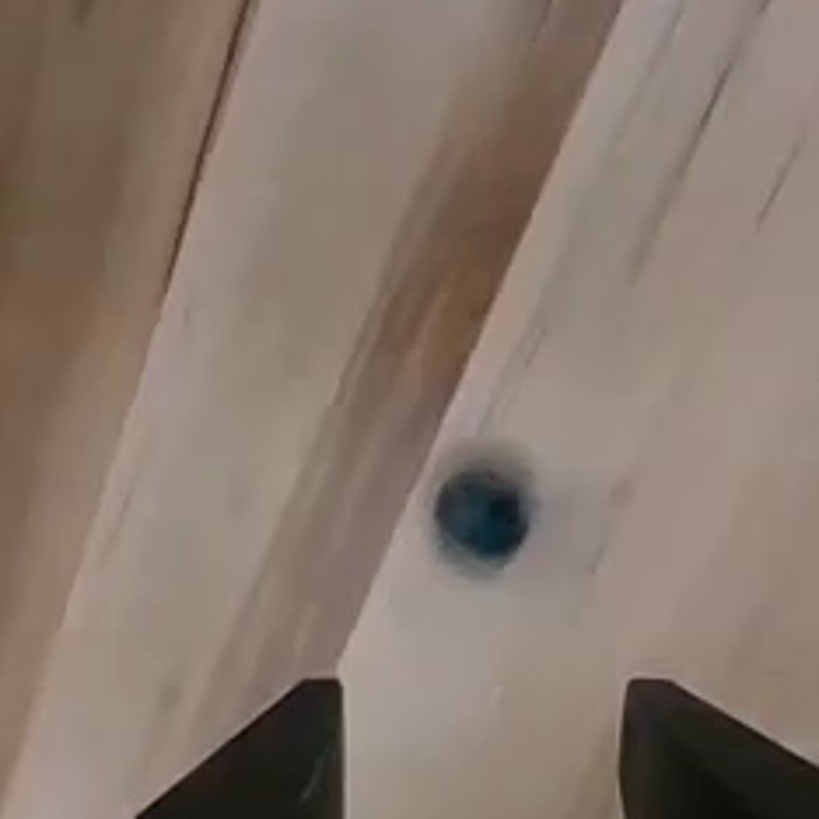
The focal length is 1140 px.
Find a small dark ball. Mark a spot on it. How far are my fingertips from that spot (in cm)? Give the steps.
Where the fingertips would meet: at (504, 739), depth ≈ 11.0 cm
Small dark ball: at (481, 512), depth ≈ 17.6 cm
Forward = object depth - fingertip depth = 17.6 - 11.0 = 6.6 cm
Right of the fingertips ≈ 0.3 cm
Down from the fingertips ≈ -2.3 cm
Distance = √(forward² + right² + down²) = √(6.6² + 0.3² + (-2.3)²) = 7.0 cm
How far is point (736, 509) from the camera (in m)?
0.180
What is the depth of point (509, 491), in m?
0.175
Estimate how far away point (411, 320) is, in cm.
16.3
